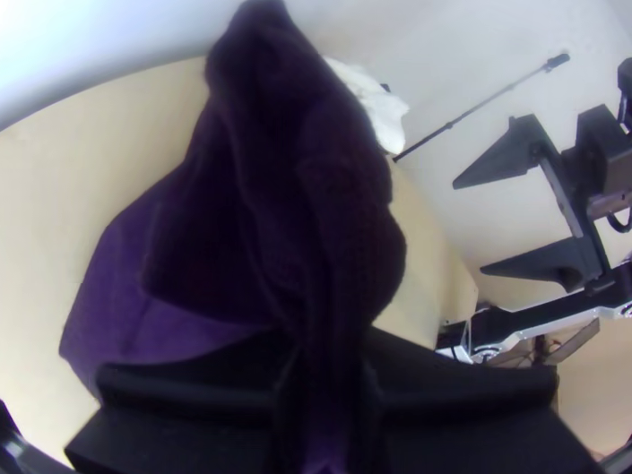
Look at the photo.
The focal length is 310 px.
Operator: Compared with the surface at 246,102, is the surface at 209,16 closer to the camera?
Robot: no
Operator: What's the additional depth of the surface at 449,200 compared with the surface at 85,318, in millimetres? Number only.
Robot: 1085
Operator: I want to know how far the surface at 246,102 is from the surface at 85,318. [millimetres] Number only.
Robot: 235
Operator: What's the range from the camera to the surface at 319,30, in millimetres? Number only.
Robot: 838
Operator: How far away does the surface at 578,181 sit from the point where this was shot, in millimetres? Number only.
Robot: 165
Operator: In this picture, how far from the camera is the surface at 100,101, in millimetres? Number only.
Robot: 290
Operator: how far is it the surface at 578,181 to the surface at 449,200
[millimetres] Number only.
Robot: 1207
